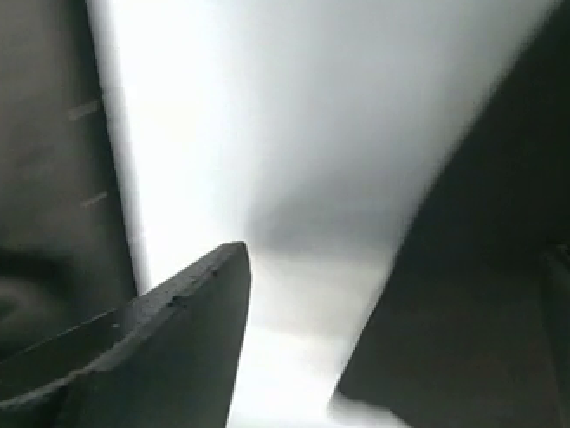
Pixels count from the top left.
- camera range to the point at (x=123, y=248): 0.174 m
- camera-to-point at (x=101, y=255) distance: 0.174 m
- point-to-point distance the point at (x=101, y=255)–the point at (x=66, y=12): 0.064 m
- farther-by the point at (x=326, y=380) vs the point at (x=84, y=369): 0.121 m
